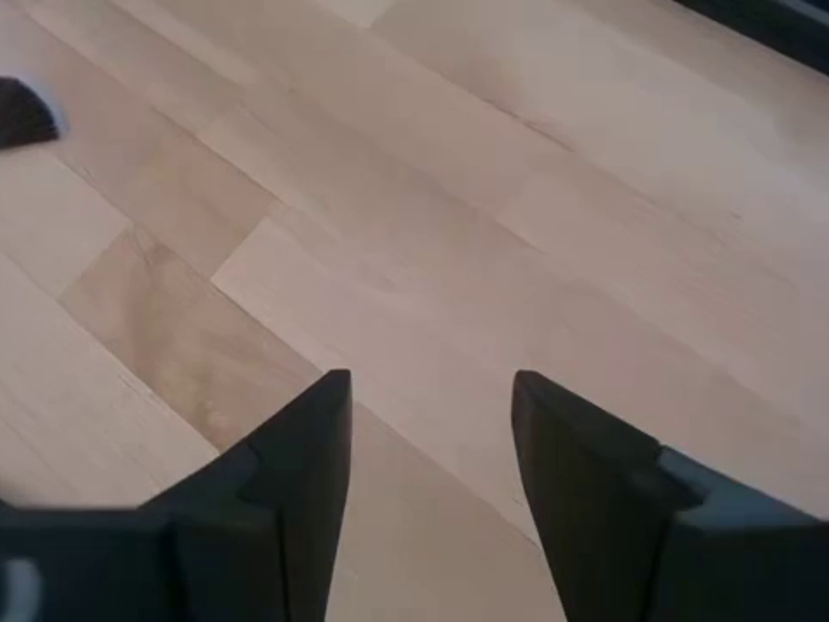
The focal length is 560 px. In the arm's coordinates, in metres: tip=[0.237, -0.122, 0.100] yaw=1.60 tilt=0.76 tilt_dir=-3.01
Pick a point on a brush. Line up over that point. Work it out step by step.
Brush: at (18, 121)
Where the gripper would land: (437, 476)
Gap right in the image ≈ -0.194 m
Gap up in the image ≈ 0.165 m
Image right, in the arm's axes = (cos(yaw), sin(yaw)) = (cos(1.60), sin(1.60)) = (-0.029, 1.000)
Image up, in the arm's axes = (-sin(yaw), cos(yaw)) = (-1.000, -0.029)
Move = gap right · image right + gap up · image up = -0.194 · (-0.029, 1.000) + 0.165 · (-1.000, -0.029) = (-0.159, -0.199) m
Target = tip + move = (0.237, -0.122) + (-0.159, -0.199) = (0.078, -0.321) m
Length of the move = √((-0.159)² + (-0.199)²) = 0.255 m
Lined up to begin with (within 0.02 m)? 0.255 ≥ 0.02, so no
